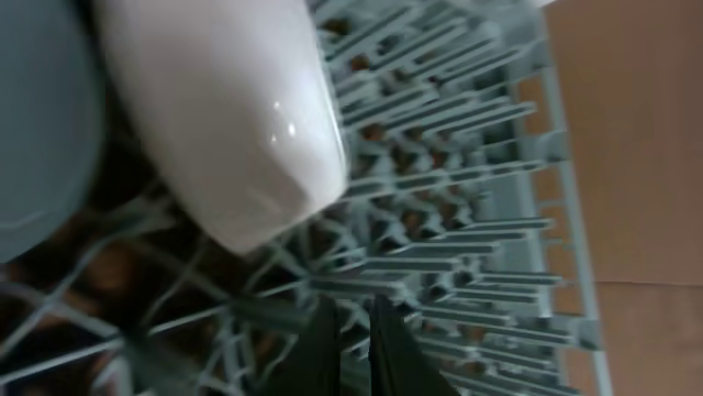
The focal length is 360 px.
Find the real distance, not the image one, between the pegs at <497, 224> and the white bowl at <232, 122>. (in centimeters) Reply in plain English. In the real scene, the pegs at <497, 224> and the white bowl at <232, 122> are separated by 31.8 cm, point to point.
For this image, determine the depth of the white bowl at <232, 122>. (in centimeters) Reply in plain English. The range from the camera to the white bowl at <232, 122> is 11.4 cm.
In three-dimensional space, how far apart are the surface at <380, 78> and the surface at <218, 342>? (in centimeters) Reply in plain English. Going straight from the surface at <380, 78> to the surface at <218, 342> covers 22.2 cm.
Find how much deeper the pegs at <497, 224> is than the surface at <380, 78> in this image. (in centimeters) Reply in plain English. Behind the surface at <380, 78>, at a greater camera distance, sits the pegs at <497, 224>, by 7.5 cm.
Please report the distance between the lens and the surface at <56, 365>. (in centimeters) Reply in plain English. The surface at <56, 365> has a depth from the camera of 14.7 cm.
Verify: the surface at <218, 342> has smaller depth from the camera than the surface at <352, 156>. yep
